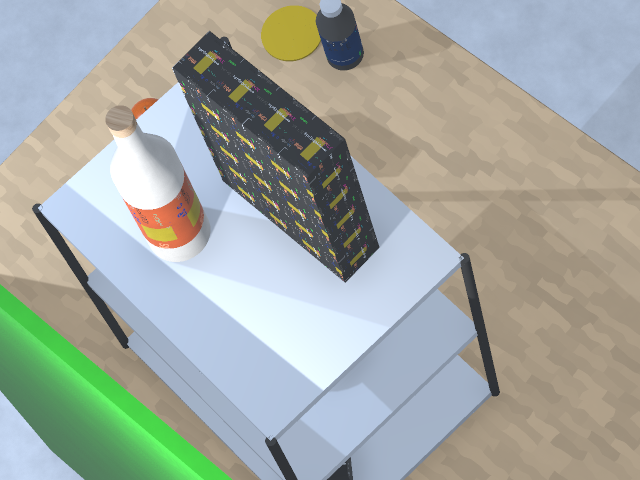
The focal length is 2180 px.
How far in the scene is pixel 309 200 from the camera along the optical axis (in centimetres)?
231.7

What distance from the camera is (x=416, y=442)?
2891 millimetres

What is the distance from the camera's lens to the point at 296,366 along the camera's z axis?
2.475 m

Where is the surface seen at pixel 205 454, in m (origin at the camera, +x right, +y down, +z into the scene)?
(-0.154, 0.289, 2.943)

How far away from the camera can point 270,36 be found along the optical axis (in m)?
3.181

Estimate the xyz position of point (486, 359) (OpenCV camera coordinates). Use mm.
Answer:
(212, 153, 2784)

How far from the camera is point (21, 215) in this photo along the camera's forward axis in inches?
123.22

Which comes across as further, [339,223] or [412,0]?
[412,0]

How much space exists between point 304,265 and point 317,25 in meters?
0.630

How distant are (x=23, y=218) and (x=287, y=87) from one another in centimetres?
42.3

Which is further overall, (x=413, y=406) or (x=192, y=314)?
(x=413, y=406)

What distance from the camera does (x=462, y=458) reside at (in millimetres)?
2887

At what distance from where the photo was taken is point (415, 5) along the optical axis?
13.650 feet

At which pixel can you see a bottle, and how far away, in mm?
(339, 35), 3051 mm

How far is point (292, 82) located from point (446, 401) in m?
0.546

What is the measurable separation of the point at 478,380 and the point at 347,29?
20.88 inches

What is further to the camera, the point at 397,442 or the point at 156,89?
the point at 156,89

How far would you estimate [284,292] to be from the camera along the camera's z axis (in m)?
2.514

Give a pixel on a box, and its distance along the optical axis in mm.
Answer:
(278, 155), 2264 mm
